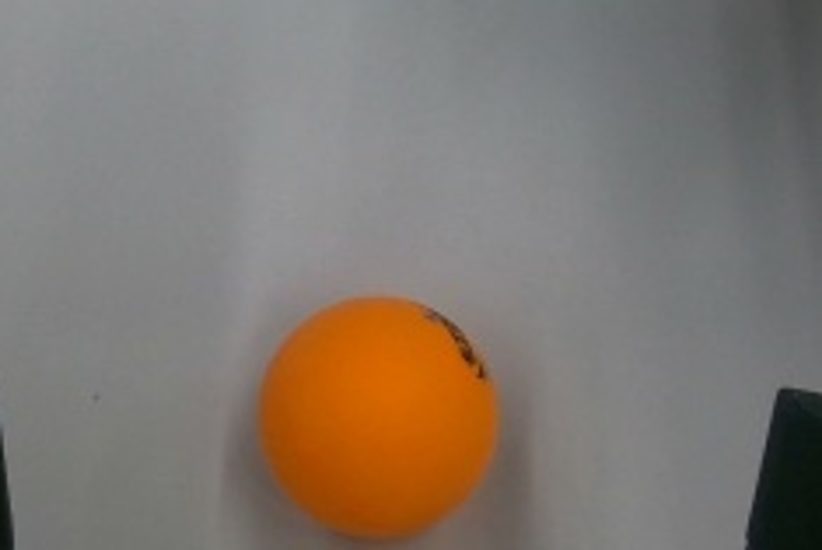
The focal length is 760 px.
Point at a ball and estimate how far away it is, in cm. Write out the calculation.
Pixel: (376, 418)
Opposite edges: (260, 418), (498, 418)
Span in pixels = 498 - 260 = 238 px
Real span ≈ 3.9 cm
Distance = focal length · real span / span in pixels = 760 · 3.9 / 238 = 12.5 cm
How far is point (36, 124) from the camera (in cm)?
18.3
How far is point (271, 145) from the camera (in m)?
0.175
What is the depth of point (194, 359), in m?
0.163
